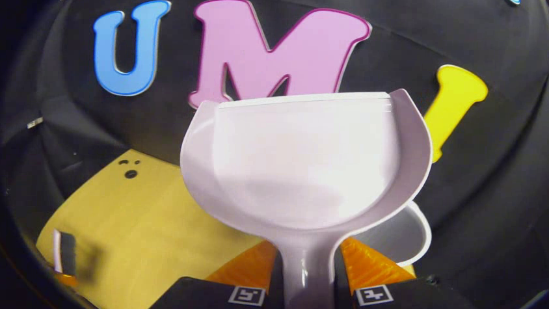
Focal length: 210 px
Does pixel (x=468, y=64) appear deeper in the image than pixel (x=412, y=175)?
Yes

Say how far pixel (x=453, y=90) is from pixel (x=412, y=175). Measure in cm. Tell me briefly.
It's about 29.7 centimeters.

Which is further into the scene, pixel (x=392, y=111) or pixel (x=325, y=79)? Tell me briefly.
Pixel (x=325, y=79) sits farther back.

How much distance separates the camera from pixel (x=353, y=166) in cm? Tell me briefly.
15.7 centimeters.

